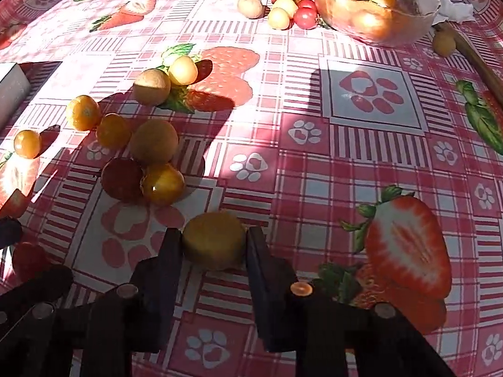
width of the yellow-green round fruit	2.5 cm.
